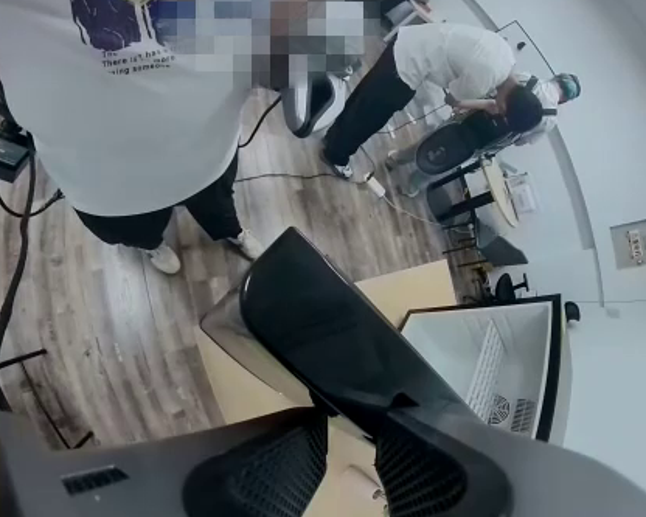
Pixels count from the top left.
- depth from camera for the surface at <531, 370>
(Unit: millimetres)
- 423 millimetres
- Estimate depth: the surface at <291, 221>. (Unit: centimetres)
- 148.8 centimetres
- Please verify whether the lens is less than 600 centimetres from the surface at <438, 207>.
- Yes
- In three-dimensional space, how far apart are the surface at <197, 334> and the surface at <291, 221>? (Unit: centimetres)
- 110.3 centimetres
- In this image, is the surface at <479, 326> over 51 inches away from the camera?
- No
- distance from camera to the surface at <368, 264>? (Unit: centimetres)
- 173.3 centimetres
